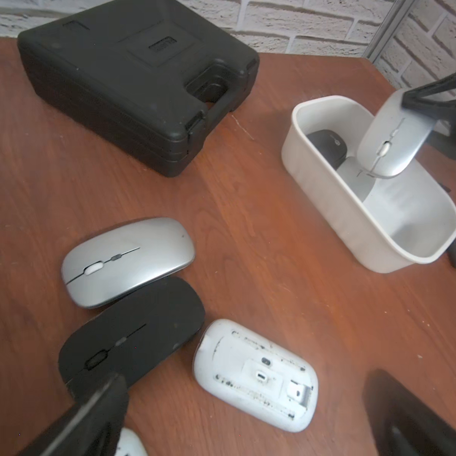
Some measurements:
Question: From the wrist camera's view, which side of the silver mouse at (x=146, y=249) faces away from the gripper: right or left?
Answer: left

Question: Scanning the image from right to left, would you reach the silver mouse after or before the gripper?
Answer: after

